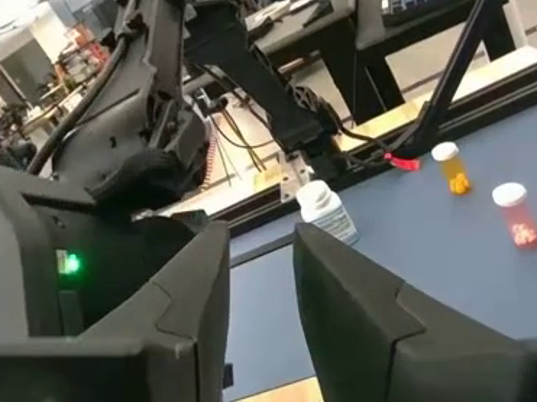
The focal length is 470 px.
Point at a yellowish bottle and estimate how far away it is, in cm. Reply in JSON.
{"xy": [445, 154], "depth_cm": 52.8}
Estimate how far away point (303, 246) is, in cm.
9.2
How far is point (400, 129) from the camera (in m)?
0.708
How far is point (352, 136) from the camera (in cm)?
72.0
